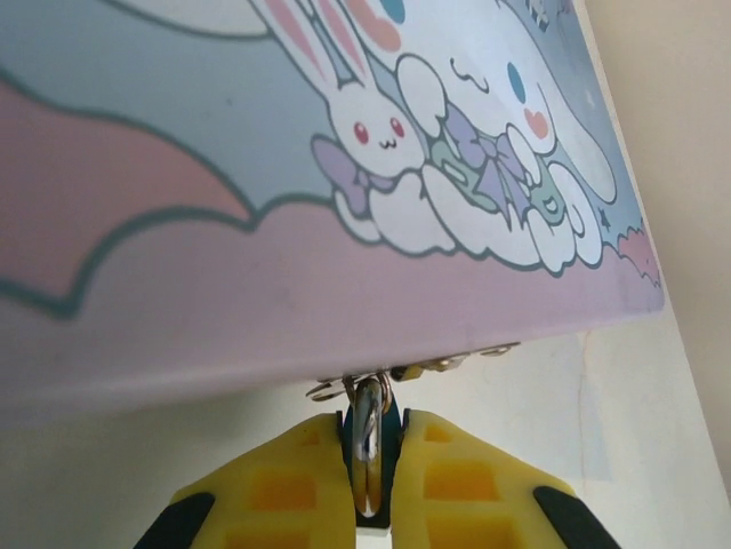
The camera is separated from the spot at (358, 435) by 71 mm.
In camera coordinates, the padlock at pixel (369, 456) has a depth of 70 mm.
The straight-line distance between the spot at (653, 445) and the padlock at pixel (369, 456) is 349 mm.
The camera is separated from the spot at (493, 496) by 62 mm.
